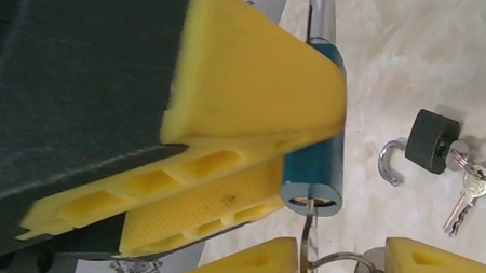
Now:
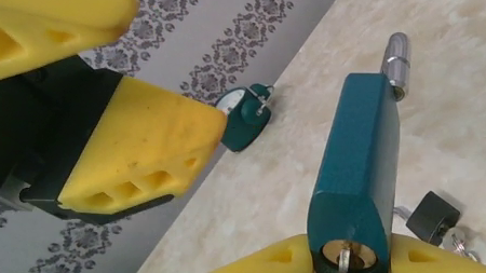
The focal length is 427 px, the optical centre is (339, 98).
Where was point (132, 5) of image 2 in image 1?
moved
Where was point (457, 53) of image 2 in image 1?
out of view
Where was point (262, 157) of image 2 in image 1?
hidden
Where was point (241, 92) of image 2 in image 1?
hidden
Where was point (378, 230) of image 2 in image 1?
on the gripper
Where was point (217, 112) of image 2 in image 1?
moved
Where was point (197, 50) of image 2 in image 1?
hidden
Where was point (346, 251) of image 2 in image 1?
moved
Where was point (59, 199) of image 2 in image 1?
moved
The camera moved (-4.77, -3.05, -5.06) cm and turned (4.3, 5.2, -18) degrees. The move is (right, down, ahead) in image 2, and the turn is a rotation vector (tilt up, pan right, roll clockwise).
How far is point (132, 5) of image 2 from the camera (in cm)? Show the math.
Match in image 1: it moved, so can't triangulate
Estimated depth ≈ 10.8 cm
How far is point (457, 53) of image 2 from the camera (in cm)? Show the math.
Match in image 1: out of view, so can't triangulate
Estimated depth ≈ 41.6 cm
